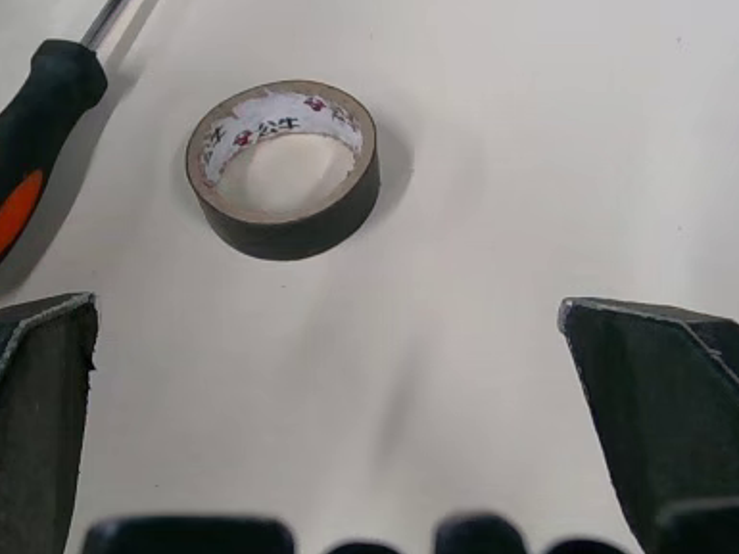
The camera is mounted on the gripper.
**the depth at the point at x=361, y=87?
(A) 0.230 m (B) 0.124 m**
(A) 0.230 m

**What's the depth of the point at x=352, y=286 in this frame?
(A) 0.355 m (B) 0.195 m**
(B) 0.195 m

**Estimate how far the point at x=352, y=286 lies from the point at x=636, y=265 in the physical scene.
(A) 0.069 m (B) 0.038 m (C) 0.125 m (D) 0.021 m**
(A) 0.069 m

**I'd like to know the distance between the point at x=626, y=376 and the point at x=179, y=131.
(A) 0.779 m (B) 0.171 m (C) 0.365 m (D) 0.080 m**
(B) 0.171 m

**Answer this for the image: the point at x=626, y=376 closer to the camera than the point at x=636, y=265?
(A) Yes (B) No**
(A) Yes

**What is the distance between the camera and the point at x=369, y=186?
(A) 0.202 m (B) 0.501 m (C) 0.318 m (D) 0.790 m**
(A) 0.202 m

